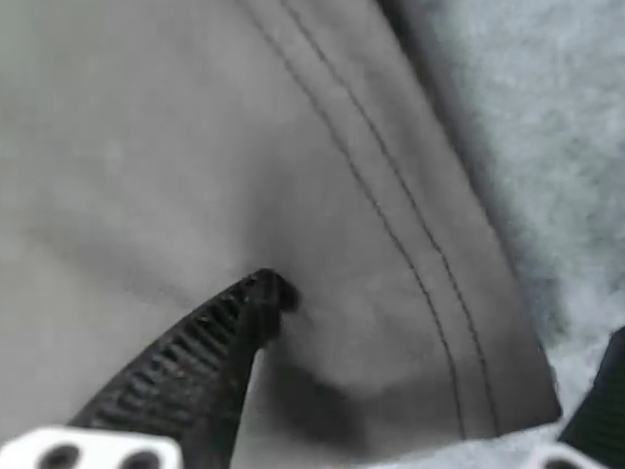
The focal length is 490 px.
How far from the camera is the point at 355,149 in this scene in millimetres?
114

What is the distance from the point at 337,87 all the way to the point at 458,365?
0.243 feet

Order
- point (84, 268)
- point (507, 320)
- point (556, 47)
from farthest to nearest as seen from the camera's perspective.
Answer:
point (84, 268) → point (507, 320) → point (556, 47)

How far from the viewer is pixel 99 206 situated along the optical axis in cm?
14.1

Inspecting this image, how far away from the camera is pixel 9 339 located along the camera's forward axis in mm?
161

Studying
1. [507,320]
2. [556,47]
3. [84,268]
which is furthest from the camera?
[84,268]

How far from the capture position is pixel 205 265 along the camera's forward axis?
13.8cm

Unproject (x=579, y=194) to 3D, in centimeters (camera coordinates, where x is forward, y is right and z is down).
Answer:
(11.1, 6.0, -0.9)

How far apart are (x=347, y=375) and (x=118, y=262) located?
0.074 meters

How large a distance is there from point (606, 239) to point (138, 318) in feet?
0.418

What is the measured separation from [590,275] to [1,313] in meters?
0.173

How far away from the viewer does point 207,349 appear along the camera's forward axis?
10.1 cm

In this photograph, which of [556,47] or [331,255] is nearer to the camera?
[556,47]

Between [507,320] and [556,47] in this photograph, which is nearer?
[556,47]

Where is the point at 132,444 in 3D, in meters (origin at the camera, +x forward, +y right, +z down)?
(0.074, -0.027, 0.031)

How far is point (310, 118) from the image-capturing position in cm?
11.5

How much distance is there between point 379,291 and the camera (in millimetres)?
124

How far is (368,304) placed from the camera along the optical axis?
0.414ft

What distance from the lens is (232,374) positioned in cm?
9.9

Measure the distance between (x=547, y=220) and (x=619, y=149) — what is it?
0.021 meters

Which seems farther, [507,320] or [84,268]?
[84,268]

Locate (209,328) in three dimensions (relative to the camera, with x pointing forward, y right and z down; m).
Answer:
(0.107, -0.022, 0.020)
